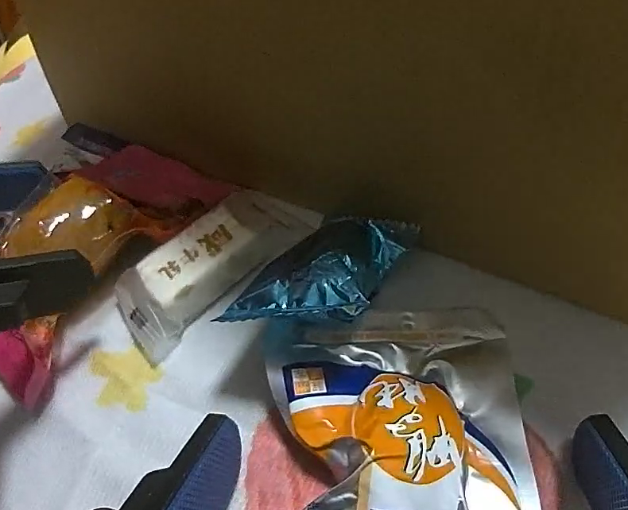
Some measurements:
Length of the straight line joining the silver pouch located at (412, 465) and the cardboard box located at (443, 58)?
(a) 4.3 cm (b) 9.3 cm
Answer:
(b) 9.3 cm
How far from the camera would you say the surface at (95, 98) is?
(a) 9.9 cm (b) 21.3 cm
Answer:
(b) 21.3 cm
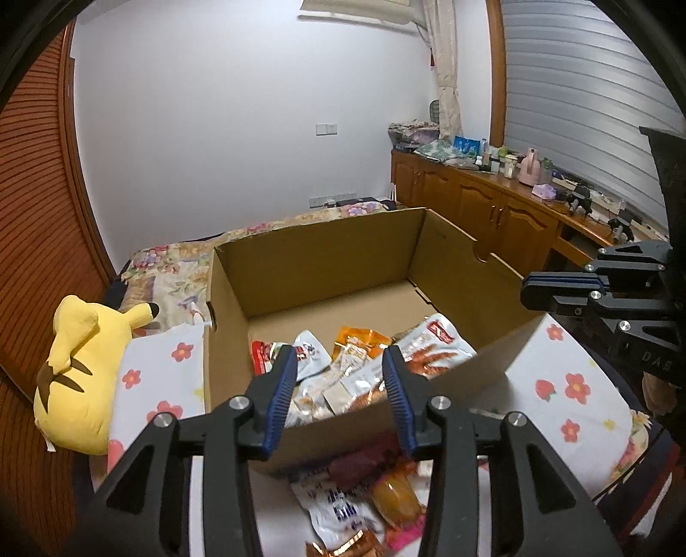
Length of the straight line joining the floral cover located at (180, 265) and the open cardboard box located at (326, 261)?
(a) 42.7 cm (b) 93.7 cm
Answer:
(b) 93.7 cm
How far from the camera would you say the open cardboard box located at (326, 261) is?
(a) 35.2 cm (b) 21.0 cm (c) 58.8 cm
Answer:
(a) 35.2 cm
